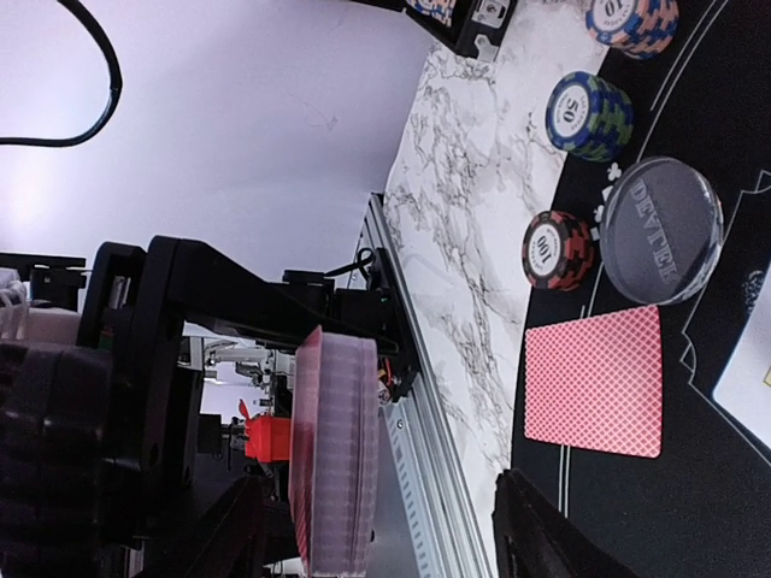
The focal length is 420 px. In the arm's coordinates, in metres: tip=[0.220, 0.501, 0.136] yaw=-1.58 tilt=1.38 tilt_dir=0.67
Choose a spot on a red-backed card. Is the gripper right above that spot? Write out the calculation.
Red-backed card: at (593, 382)
Going straight down, the gripper lands at: (380, 496)
Offset right in the picture: about -0.038 m (measured in the arm's xy plane; from this camera angle, the point appears right of the landing spot)
Offset up in the picture: about 0.038 m
Picture right, in the arm's axes = (cos(yaw), sin(yaw)) = (cos(-1.58), sin(-1.58)) = (-0.009, -1.000)
Picture up, in the arm's axes = (-sin(yaw), cos(yaw)) = (1.000, -0.009)
Move = offset right * picture right + offset up * picture up = -0.038 * (-0.009, -1.000) + 0.038 * (1.000, -0.009) = (0.038, 0.038) m
New position = tip + move = (0.220, 0.501) + (0.038, 0.038) = (0.258, 0.539) m
Distance to move = sqrt(0.038^2 + 0.038^2) = 0.054 m
Lined up (within 0.02 m)? 0.054 >= 0.02, so no
